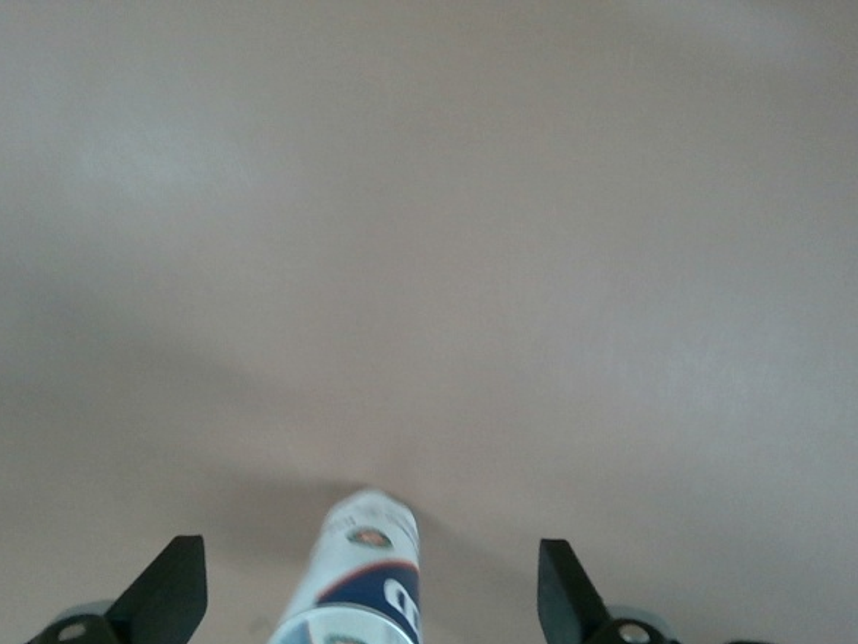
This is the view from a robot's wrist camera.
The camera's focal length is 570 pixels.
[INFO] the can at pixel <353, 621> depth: 10 inches
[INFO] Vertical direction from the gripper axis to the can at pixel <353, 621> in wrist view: down
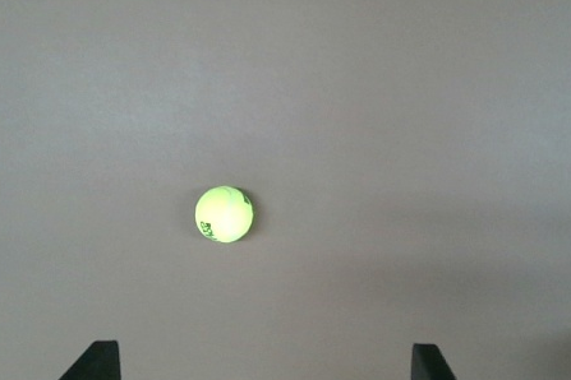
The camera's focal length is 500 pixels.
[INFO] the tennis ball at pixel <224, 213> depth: 23 inches
